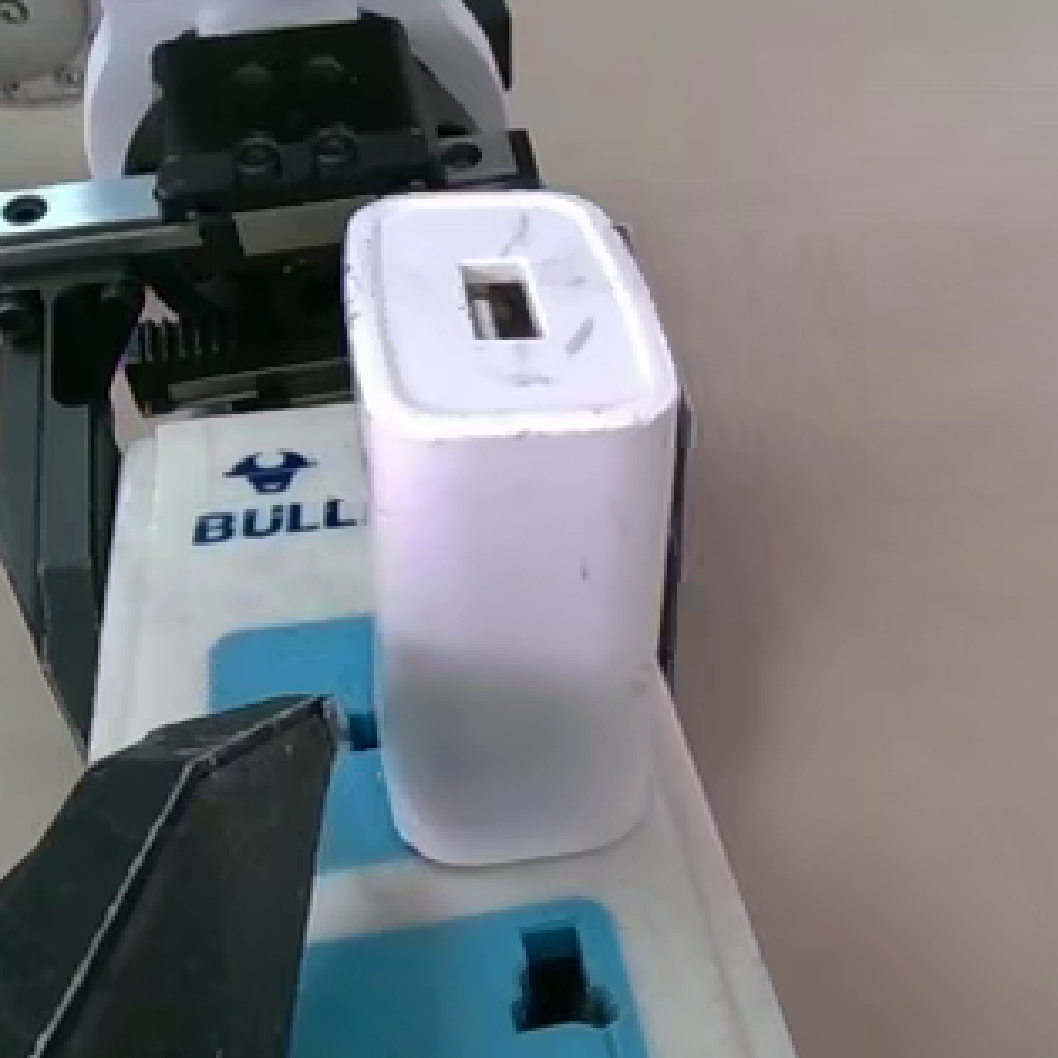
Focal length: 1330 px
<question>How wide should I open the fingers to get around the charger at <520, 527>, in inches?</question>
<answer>1.0</answer>
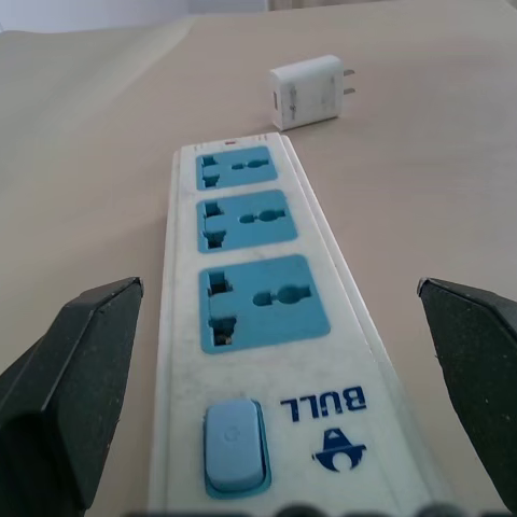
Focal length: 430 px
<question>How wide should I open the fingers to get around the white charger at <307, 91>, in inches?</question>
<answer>1.8</answer>
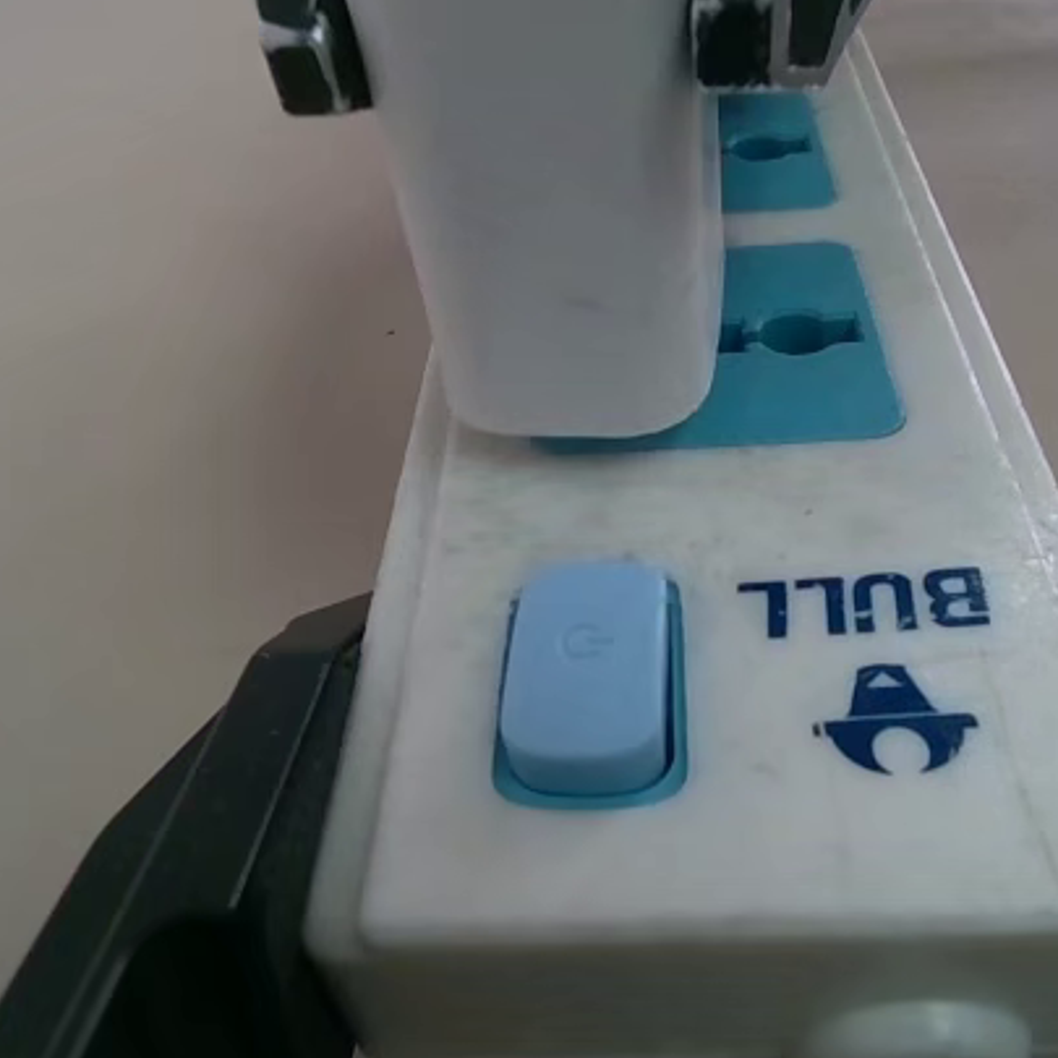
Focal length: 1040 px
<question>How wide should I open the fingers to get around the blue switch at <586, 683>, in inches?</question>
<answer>0.4</answer>
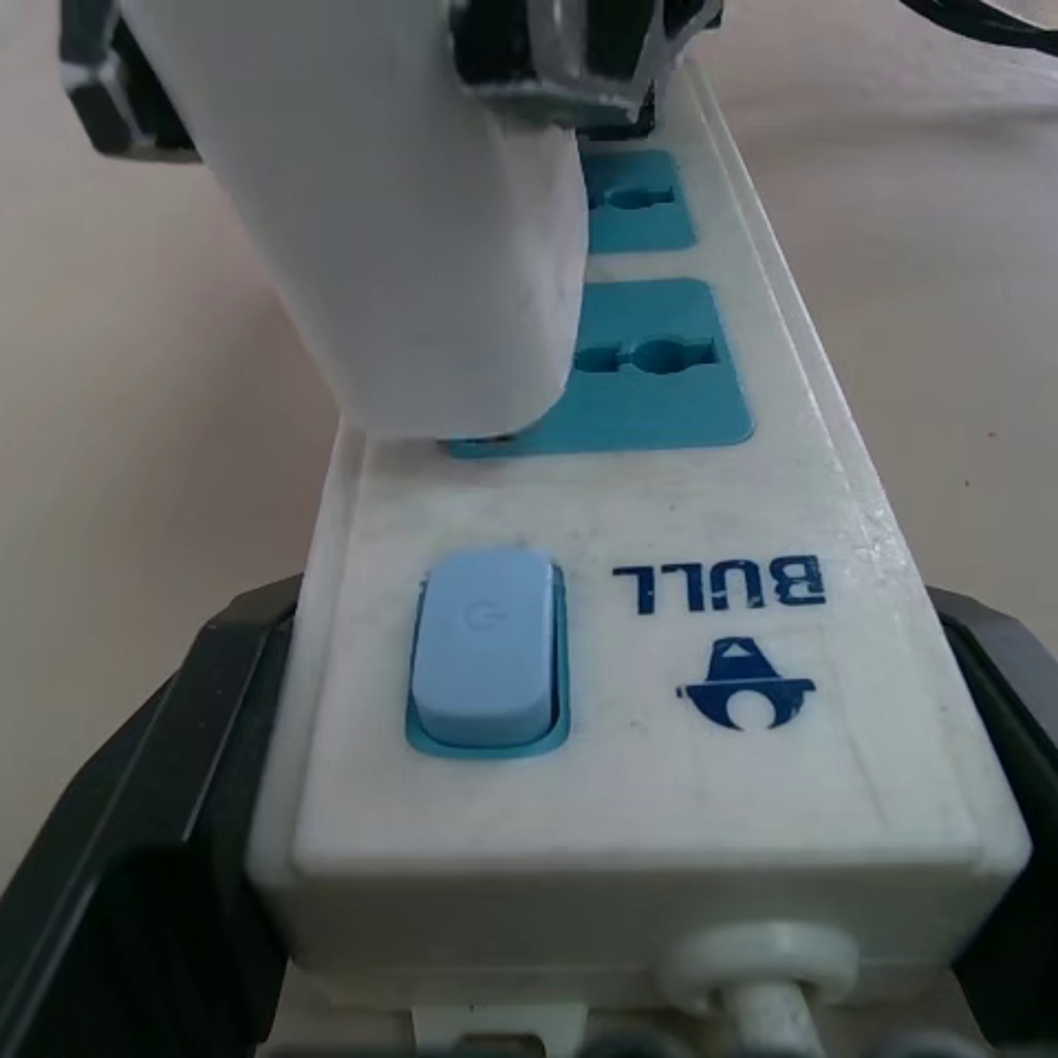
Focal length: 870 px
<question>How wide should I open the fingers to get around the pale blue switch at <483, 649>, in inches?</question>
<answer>0.4</answer>
